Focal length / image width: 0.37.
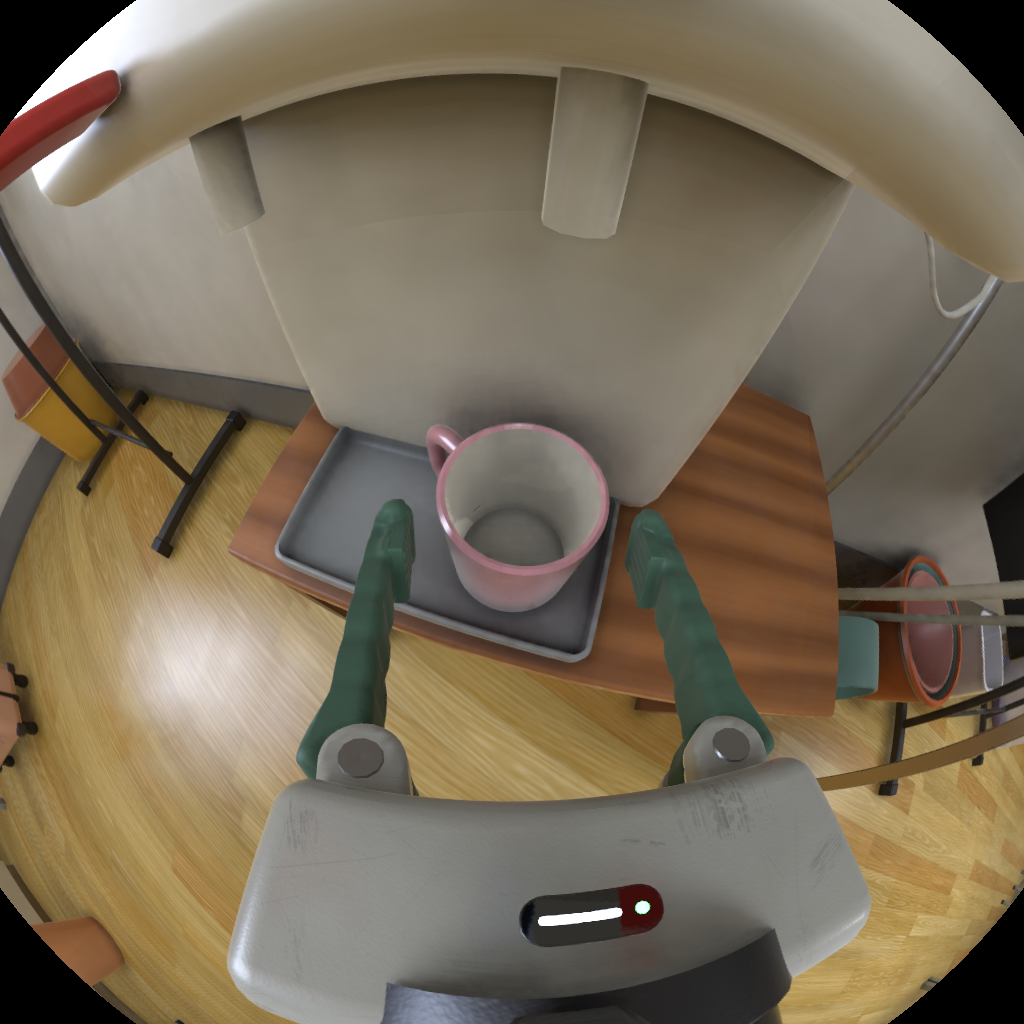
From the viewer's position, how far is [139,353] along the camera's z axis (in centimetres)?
67.0

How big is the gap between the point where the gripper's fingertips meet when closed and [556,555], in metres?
0.080

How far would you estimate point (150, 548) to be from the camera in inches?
25.17

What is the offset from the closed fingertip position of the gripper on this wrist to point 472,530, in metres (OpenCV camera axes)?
(-0.032, 0.001, 0.078)

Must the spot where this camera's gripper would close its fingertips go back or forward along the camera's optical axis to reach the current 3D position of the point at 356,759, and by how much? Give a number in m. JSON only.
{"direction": "back", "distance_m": 0.119}

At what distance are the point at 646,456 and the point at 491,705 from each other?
1.714 feet

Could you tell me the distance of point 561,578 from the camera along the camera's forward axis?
0.180 meters

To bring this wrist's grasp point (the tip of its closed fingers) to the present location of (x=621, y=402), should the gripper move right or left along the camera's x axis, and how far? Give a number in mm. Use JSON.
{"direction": "right", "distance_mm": 50}

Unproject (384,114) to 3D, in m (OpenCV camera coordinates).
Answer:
(-0.046, -0.143, 0.078)

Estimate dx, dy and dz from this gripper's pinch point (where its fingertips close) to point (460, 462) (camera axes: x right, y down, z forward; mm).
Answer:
(-31, -36, 10)

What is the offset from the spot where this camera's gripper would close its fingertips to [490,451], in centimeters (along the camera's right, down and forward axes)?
(-1.7, -4.4, 2.4)

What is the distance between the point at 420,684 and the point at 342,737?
0.593 metres

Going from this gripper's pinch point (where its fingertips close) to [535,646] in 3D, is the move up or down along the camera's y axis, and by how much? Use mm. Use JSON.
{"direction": "down", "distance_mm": 67}

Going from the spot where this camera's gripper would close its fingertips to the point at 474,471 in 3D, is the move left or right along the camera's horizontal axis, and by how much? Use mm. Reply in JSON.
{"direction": "left", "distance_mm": 26}

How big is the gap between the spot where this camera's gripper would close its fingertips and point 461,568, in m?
0.039

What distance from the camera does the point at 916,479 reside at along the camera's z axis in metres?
0.375

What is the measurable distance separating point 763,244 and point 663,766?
28.61 inches

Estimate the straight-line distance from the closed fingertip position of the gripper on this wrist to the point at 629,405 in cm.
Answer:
8.6

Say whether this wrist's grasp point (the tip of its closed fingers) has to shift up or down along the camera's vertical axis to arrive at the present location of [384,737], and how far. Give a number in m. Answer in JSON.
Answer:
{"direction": "down", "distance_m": 0.033}

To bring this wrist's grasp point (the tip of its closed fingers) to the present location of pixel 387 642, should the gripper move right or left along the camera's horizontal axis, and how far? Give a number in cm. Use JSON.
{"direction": "left", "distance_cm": 4.4}
